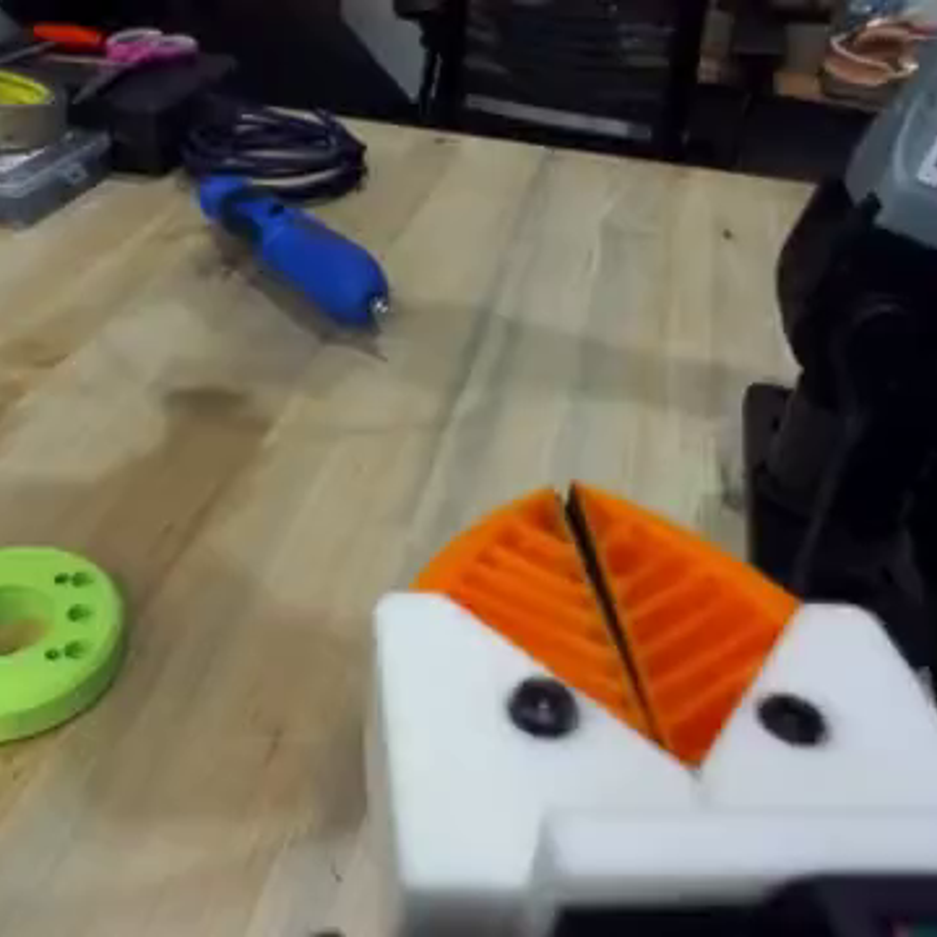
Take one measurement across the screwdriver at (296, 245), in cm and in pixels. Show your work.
Actual span ≈ 4.2 cm
Edges: (276, 271), (317, 221)
Apparent span = sqrt((317 - 276)^2 + (271 - 221)^2) = 65 px
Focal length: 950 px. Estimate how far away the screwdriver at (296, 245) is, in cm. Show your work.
Depth = focal length * actual span / apparent span = 950 * 4.2 / 65 = 61.4 cm
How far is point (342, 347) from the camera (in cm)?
57.5
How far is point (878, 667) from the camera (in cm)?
12.4
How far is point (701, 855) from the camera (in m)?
0.086
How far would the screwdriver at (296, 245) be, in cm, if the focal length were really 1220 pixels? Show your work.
Depth = focal length * actual span / apparent span = 1220 * 4.2 / 65 = 78.8 cm
